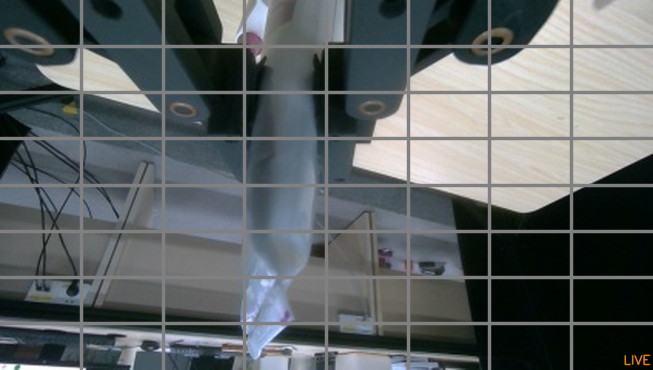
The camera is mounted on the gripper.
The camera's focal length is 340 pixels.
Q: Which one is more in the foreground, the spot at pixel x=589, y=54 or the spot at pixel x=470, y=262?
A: The spot at pixel x=589, y=54
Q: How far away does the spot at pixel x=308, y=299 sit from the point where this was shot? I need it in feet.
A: 5.0 feet
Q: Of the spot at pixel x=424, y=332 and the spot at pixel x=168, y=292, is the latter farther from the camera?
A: No
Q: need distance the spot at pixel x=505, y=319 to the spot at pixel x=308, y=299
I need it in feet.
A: 2.7 feet
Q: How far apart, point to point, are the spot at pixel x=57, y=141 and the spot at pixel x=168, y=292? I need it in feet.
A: 2.7 feet
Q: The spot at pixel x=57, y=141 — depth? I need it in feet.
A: 4.8 feet
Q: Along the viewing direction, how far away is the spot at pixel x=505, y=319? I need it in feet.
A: 4.3 feet
